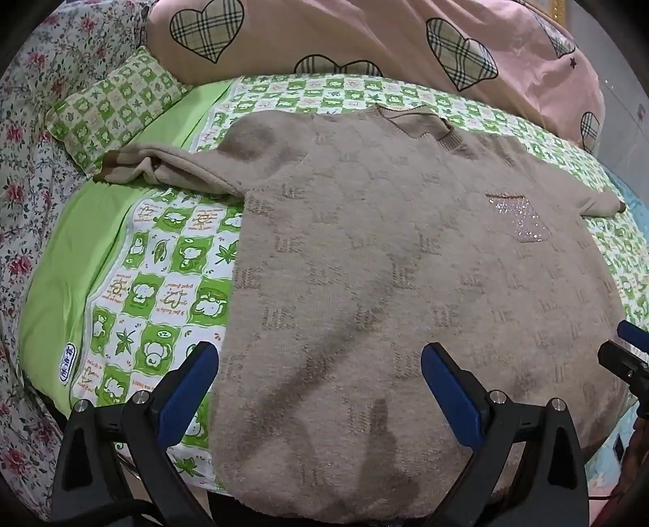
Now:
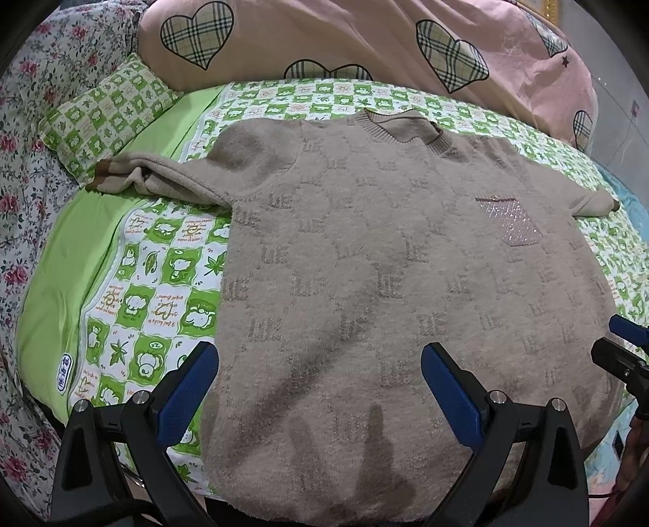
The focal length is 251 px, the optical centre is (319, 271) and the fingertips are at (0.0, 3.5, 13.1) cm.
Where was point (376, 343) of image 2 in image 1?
[391, 334]
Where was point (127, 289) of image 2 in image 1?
[135, 278]
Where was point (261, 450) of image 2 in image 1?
[272, 443]
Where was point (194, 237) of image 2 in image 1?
[204, 226]
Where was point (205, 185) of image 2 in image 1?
[217, 174]
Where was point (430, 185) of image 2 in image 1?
[442, 180]
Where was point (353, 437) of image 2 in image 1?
[368, 428]
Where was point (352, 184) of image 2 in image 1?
[365, 177]
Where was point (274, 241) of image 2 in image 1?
[288, 231]
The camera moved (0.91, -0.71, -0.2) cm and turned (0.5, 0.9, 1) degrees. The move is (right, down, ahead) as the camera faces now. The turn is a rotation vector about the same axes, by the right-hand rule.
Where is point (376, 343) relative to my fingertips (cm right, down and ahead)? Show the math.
Match in image 1: (391, 334)
Lens distortion: too large to triangulate
Estimated depth ≈ 18.5 cm
Right of the camera ≈ 4.3 cm
Down from the camera ≈ 5.6 cm
From the fingertips = (right, down, depth) − fingertips = (4.3, 5.6, 18.5) − (0.0, 3.5, 13.1) = (4.3, 2.1, 5.4) cm
Between the fingers? no
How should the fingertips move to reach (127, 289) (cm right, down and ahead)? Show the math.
Match in image 1: (135, 278)
Lens distortion: too large to triangulate
Estimated depth ≈ 21.3 cm
Right of the camera ≈ -20.9 cm
Down from the camera ≈ 2.0 cm
From the fingertips = (right, down, depth) − fingertips = (-20.9, 2.0, 21.3) − (0.0, 3.5, 13.1) = (-20.9, -1.5, 8.2) cm
Between the fingers? no
